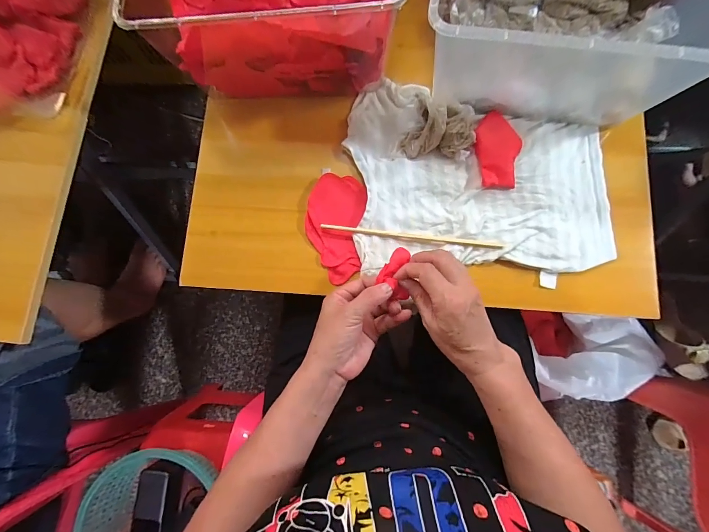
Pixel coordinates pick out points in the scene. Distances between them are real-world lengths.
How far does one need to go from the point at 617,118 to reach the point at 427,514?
483 millimetres

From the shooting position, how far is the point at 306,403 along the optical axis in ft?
1.059

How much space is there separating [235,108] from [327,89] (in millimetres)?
135

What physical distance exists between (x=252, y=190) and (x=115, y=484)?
554 mm

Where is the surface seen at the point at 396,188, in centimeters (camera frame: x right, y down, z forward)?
(5.5, -10.2, 42.5)

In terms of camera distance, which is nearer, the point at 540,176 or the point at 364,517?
the point at 364,517

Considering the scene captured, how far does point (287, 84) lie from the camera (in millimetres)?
440

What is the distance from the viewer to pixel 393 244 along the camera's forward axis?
0.414 meters

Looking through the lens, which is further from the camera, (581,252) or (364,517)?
(581,252)

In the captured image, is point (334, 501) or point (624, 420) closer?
point (334, 501)

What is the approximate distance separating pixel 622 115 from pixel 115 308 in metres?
1.112

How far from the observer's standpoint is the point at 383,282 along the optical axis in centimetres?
34.1

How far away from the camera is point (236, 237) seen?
438mm

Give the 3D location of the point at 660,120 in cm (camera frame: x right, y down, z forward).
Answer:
(84.7, -40.2, 89.8)

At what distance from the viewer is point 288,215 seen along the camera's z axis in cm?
43.9

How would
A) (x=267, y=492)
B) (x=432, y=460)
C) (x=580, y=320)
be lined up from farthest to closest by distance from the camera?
(x=580, y=320)
(x=432, y=460)
(x=267, y=492)

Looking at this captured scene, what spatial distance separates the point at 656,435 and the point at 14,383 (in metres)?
1.287

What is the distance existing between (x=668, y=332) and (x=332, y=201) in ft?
3.193

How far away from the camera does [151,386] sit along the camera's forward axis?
0.893 m

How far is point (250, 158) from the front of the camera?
1.480 ft

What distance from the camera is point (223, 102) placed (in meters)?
0.461

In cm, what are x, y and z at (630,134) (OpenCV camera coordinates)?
(36.1, -17.2, 42.4)

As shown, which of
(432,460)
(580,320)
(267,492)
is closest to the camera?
(267,492)
